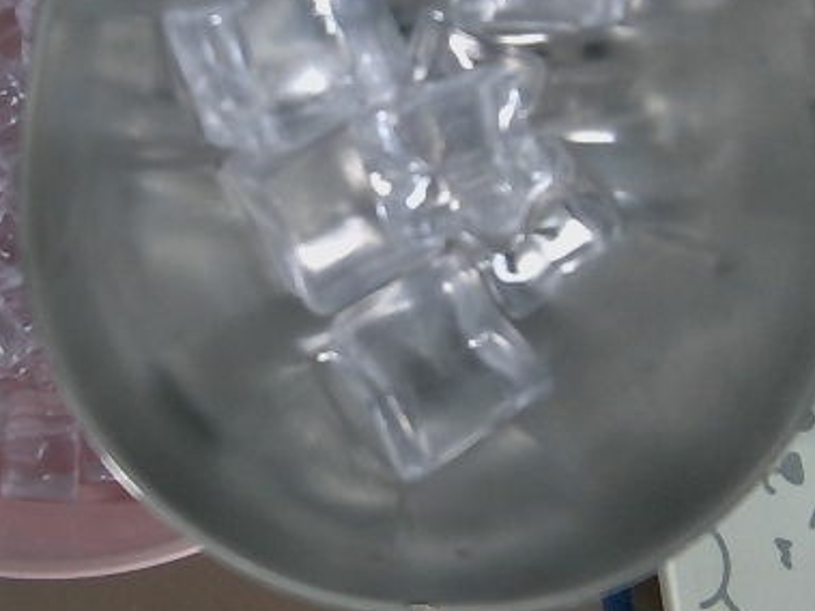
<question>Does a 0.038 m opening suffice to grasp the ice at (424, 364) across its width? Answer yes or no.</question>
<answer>Yes.</answer>
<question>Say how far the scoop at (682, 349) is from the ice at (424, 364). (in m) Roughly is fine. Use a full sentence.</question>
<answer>The real-world distance between the scoop at (682, 349) and the ice at (424, 364) is approximately 0.04 m.</answer>
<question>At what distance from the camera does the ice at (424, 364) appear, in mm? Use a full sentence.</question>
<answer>The camera is separated from the ice at (424, 364) by 134 mm.</answer>
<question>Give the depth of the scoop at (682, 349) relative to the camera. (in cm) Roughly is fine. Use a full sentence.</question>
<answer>The estimated depth of the scoop at (682, 349) from the camera is 13 cm.</answer>
